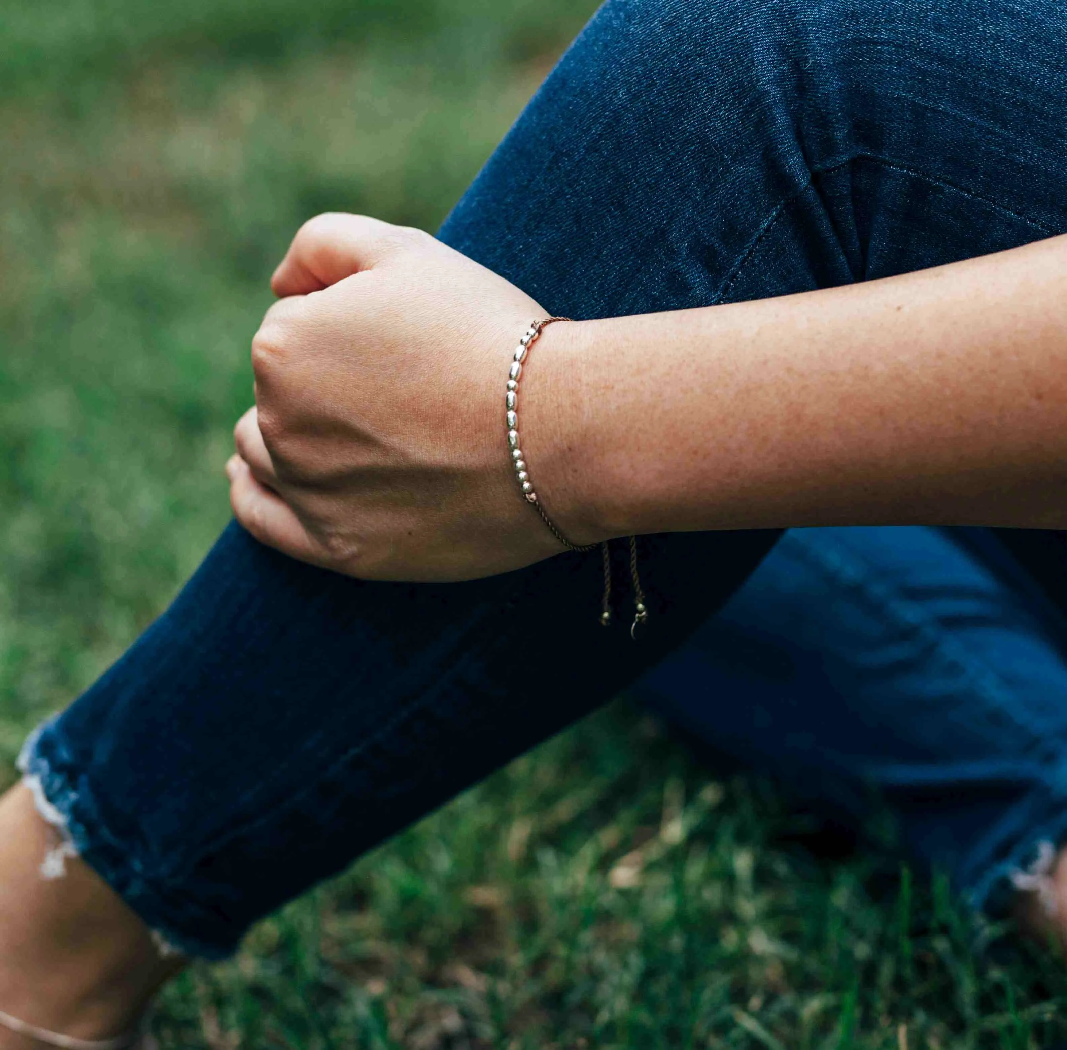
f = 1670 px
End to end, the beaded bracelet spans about 7.4 cm.
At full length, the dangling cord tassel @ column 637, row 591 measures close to 2.6 cm.
